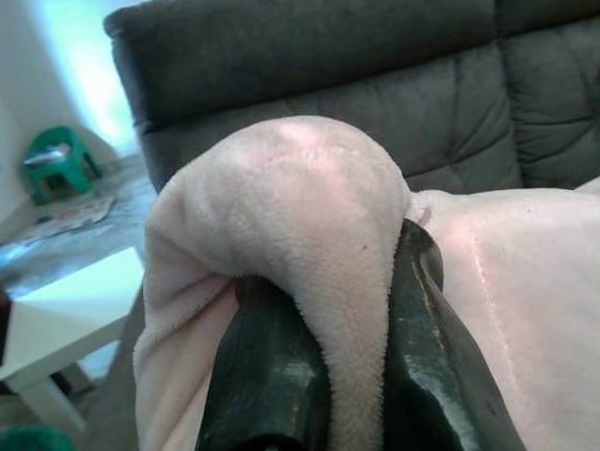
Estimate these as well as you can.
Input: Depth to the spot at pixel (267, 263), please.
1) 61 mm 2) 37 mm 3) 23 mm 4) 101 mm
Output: 1) 61 mm
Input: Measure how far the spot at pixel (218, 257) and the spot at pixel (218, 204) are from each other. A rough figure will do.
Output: 10 mm
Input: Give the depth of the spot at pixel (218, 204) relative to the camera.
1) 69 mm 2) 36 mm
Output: 1) 69 mm
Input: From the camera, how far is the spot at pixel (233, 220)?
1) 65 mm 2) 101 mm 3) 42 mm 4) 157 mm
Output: 1) 65 mm
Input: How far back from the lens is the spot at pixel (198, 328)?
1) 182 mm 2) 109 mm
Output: 2) 109 mm
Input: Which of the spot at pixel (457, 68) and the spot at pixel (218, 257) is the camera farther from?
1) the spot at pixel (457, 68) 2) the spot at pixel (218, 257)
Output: 1) the spot at pixel (457, 68)
